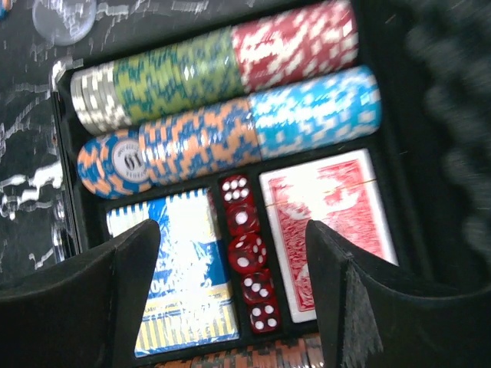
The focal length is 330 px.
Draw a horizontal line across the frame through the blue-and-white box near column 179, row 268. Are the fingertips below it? no
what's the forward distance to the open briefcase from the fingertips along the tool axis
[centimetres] about 4.0 centimetres
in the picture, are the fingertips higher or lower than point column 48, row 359 higher
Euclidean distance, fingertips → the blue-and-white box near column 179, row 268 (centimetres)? about 6.8 centimetres
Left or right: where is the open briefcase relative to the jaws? left
